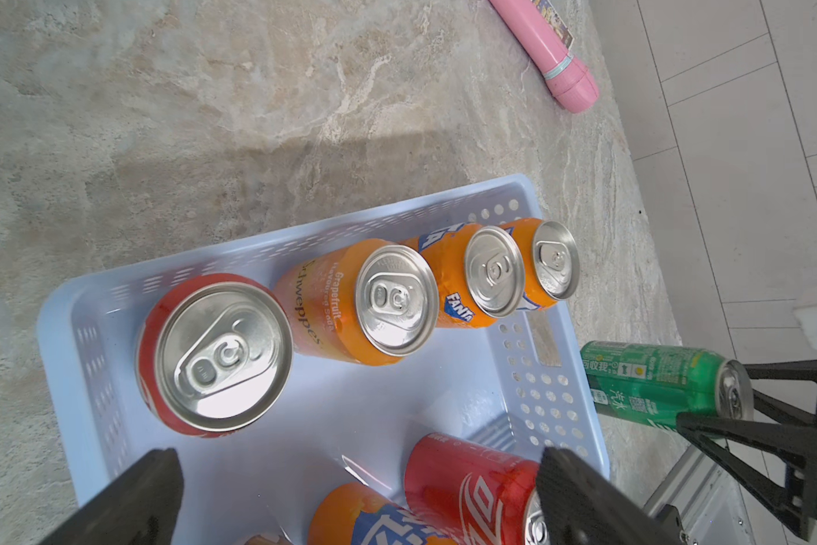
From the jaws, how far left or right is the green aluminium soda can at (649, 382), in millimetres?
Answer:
239 millimetres to the right
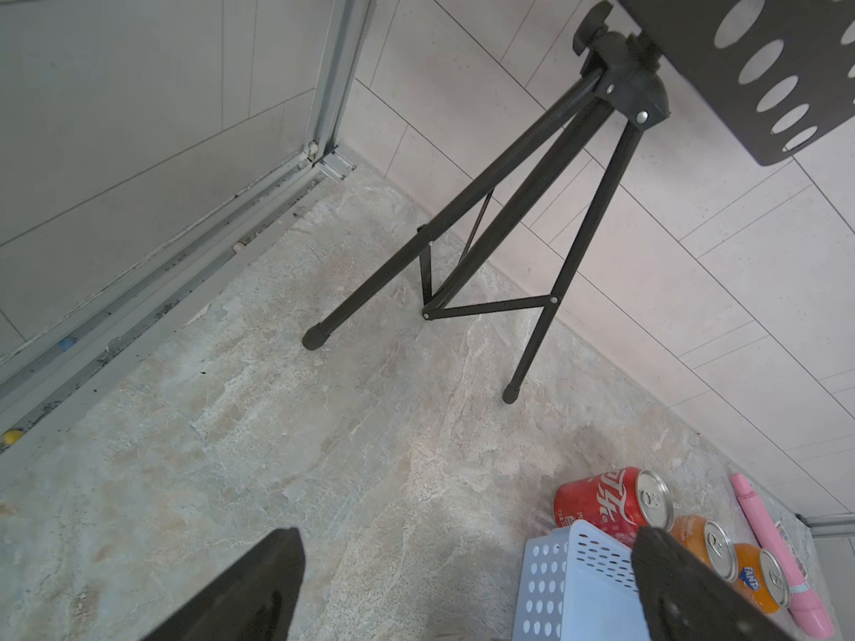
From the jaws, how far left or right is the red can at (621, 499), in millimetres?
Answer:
144 millimetres to the right
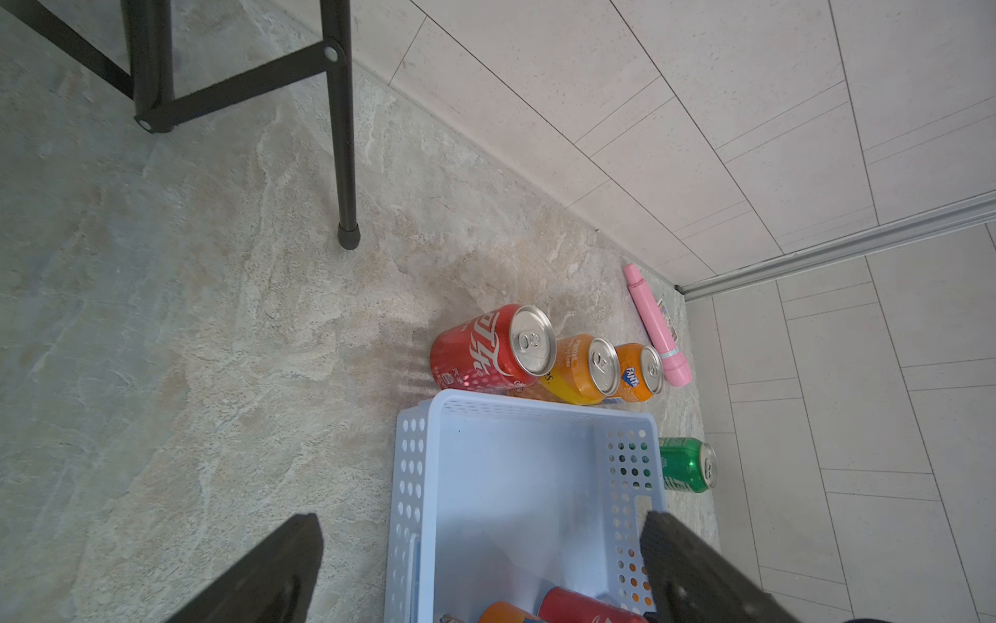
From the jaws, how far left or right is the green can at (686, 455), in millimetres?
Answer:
254 millimetres to the right
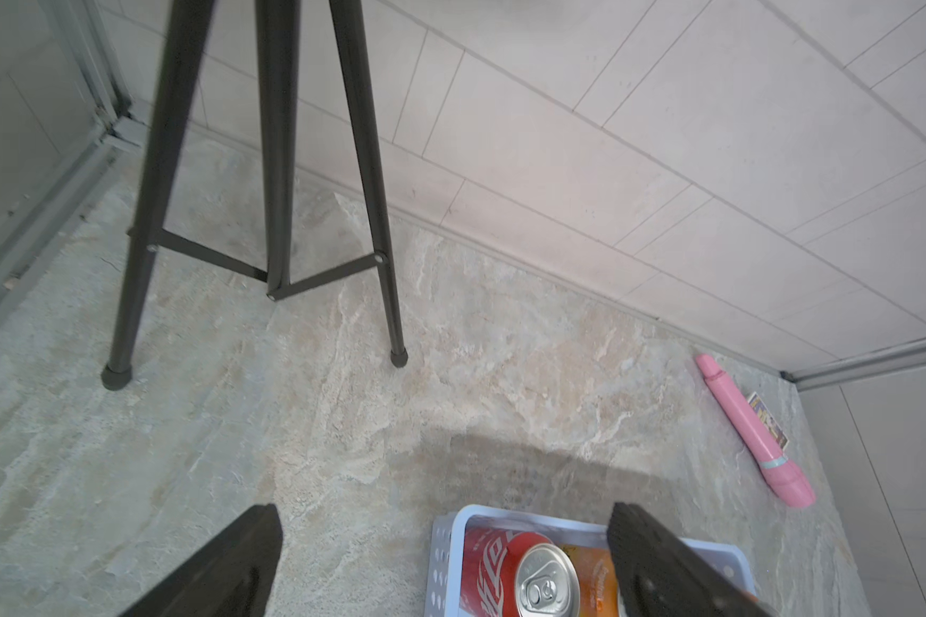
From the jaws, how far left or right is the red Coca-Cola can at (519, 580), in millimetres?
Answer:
49 millimetres to the right
